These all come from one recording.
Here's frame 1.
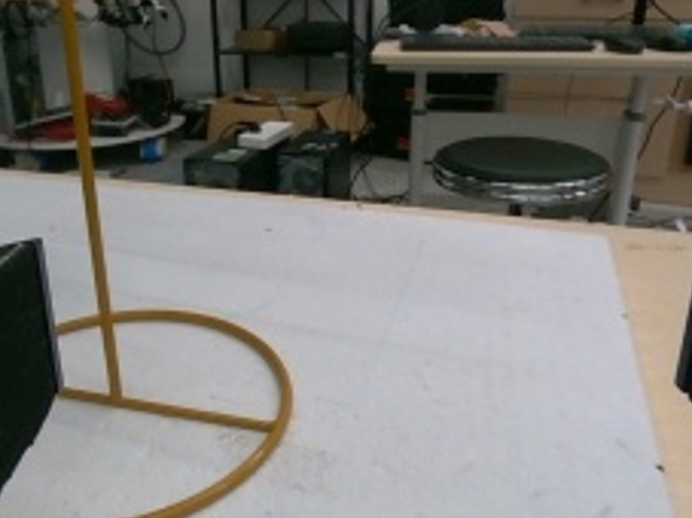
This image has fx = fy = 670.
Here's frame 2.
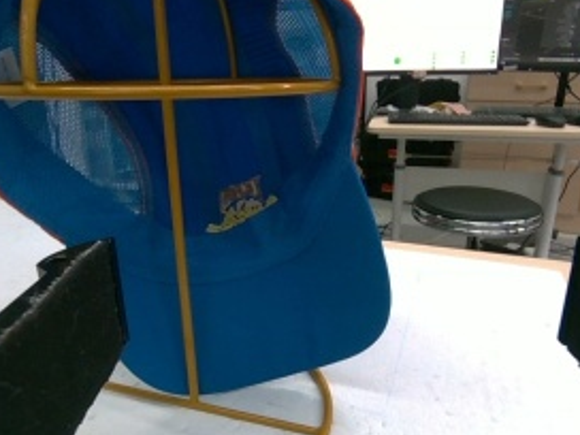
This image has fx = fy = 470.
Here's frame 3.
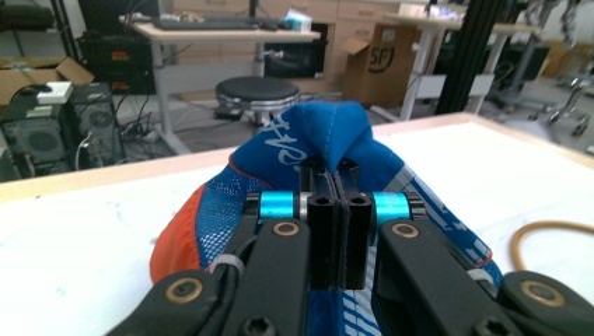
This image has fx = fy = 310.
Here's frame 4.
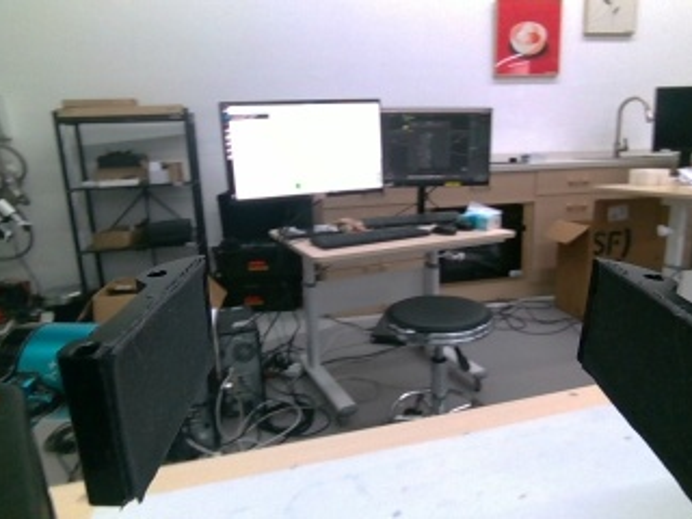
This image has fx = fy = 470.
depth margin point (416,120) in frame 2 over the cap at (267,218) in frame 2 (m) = 1.26
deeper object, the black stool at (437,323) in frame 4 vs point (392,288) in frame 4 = point (392,288) in frame 4
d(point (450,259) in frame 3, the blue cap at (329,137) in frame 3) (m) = 0.07
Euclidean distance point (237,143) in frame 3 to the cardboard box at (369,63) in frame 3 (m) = 1.24
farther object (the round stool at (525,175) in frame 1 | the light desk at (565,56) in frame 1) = light desk
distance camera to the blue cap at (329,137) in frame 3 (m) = 0.12
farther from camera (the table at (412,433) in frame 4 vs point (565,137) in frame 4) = point (565,137) in frame 4
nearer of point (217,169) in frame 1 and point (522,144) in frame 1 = point (522,144) in frame 1
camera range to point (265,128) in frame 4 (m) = 1.70
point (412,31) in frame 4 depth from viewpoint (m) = 3.08
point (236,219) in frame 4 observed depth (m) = 2.99
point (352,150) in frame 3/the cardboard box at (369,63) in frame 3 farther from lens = cardboard box at (369,63) in frame 3
